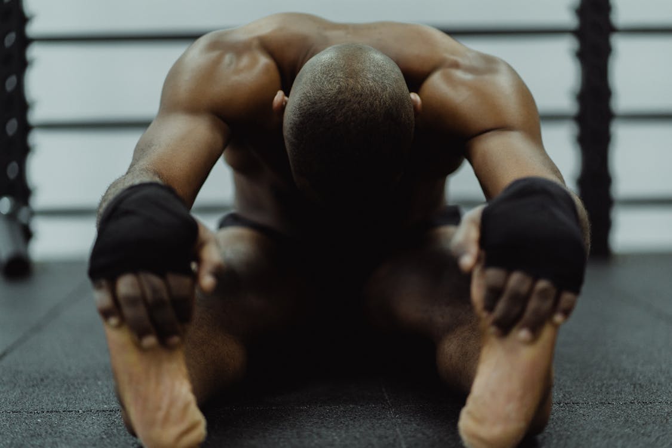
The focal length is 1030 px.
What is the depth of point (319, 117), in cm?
121.6
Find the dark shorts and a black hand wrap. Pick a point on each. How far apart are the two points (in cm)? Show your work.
Dark shorts: at (342, 260), depth ≈ 147.3 cm
Black hand wrap: at (536, 232), depth ≈ 104.7 cm
Gap in the image plane ≈ 19.9 cm
Depth gap = 147.3 - 104.7 = 42.6 cm
Distance = sqrt(gap in the image plane^2 + depth gap^2) = sqrt(19.9^2 + 42.6^2) = 47.0 cm
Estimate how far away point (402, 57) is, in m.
1.384
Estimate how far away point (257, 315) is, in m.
1.356
